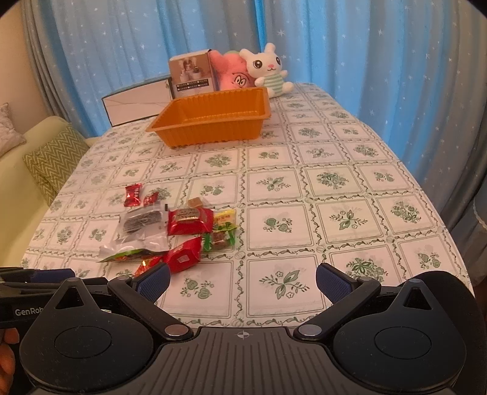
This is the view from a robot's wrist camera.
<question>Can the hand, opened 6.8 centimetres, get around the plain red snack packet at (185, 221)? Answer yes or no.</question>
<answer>Yes</answer>
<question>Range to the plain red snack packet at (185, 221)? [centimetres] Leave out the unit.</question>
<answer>29.6</answer>
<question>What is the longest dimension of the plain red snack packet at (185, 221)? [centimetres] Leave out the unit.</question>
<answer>6.3</answer>
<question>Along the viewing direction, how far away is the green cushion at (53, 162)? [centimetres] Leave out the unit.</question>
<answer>95.3</answer>
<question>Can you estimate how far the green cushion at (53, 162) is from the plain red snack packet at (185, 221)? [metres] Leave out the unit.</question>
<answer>1.243</answer>
